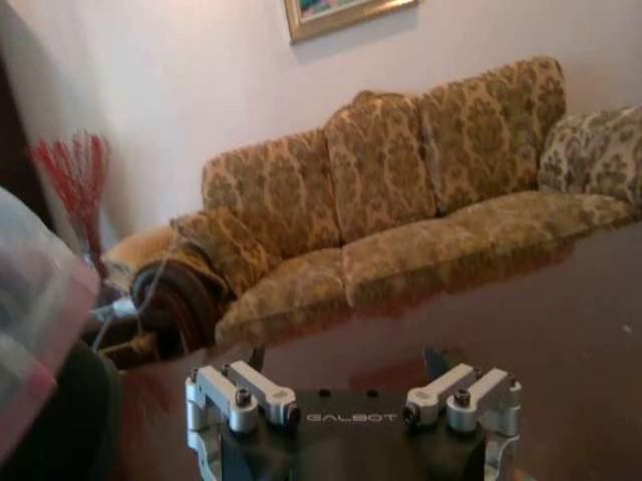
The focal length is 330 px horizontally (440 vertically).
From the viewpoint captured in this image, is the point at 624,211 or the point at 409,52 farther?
the point at 409,52

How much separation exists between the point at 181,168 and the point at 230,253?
943 millimetres

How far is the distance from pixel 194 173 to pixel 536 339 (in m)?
2.040

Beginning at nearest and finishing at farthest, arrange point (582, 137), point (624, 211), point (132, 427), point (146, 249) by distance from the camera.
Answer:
point (132, 427) → point (624, 211) → point (582, 137) → point (146, 249)

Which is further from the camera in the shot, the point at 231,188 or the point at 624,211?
the point at 231,188

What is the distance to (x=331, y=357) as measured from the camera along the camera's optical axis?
0.673 meters

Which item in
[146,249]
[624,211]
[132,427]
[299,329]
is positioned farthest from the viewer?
[146,249]

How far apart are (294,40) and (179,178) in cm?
99.1

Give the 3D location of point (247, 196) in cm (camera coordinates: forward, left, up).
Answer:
(180.9, 42.8, 20.3)

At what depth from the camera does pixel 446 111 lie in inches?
68.50

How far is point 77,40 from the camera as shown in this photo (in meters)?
2.050

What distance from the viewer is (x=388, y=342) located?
657mm

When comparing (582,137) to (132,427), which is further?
(582,137)

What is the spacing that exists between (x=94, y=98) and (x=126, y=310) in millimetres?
1264

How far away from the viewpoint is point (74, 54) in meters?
2.061

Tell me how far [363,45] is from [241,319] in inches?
57.50

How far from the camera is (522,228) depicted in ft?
3.989

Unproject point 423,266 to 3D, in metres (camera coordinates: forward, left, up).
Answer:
(1.197, -0.364, -0.056)

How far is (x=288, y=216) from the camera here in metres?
1.787

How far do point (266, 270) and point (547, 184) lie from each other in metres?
1.421

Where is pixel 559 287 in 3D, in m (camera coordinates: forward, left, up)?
(0.656, -0.474, -0.063)

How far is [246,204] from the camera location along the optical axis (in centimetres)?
180.5

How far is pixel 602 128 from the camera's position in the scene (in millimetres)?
1365
